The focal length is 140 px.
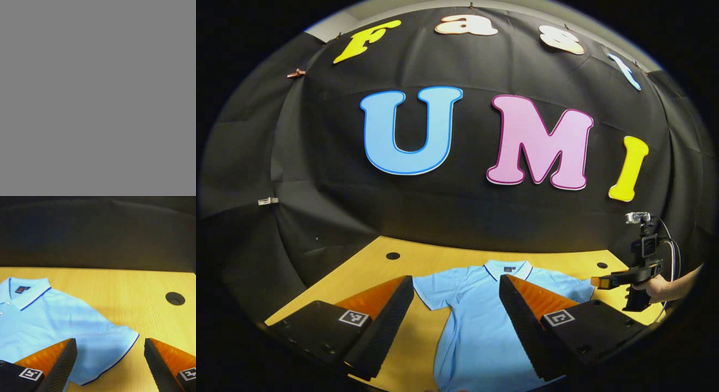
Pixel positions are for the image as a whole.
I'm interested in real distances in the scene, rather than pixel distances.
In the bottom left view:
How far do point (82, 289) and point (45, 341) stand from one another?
0.185 meters

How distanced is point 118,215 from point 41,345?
1.122ft

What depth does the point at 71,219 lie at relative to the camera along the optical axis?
0.272 meters

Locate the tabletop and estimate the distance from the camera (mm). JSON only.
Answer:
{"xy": [161, 323], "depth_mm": 265}

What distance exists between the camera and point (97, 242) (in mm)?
330

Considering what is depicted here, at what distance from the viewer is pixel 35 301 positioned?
321 millimetres

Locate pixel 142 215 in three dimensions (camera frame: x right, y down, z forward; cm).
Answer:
(9.9, -19.8, 25.3)

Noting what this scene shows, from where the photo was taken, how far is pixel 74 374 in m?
0.183

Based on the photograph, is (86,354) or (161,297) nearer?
(86,354)

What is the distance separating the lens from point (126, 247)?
1.111ft

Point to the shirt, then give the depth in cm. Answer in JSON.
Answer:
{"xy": [23, 323], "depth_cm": 26.5}

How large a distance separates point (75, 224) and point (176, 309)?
1.094 feet

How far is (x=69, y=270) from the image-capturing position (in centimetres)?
43.1

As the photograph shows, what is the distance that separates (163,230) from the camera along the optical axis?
0.279 meters

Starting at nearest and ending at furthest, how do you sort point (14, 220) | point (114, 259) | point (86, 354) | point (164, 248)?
point (86, 354) < point (14, 220) < point (164, 248) < point (114, 259)

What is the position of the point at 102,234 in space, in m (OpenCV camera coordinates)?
(0.010, -0.163, 0.307)

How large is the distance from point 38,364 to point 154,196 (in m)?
0.362

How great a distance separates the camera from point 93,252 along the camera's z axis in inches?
14.32

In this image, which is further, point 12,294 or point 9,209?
point 12,294
